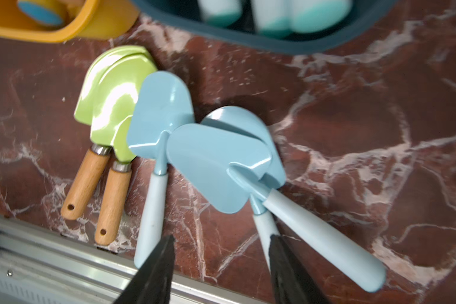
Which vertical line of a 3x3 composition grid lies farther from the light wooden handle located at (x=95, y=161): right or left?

right

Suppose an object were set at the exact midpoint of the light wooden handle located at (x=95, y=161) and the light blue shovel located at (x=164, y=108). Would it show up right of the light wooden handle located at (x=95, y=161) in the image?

yes

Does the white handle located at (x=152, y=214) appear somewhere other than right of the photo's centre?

yes

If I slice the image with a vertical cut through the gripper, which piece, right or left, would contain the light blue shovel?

left

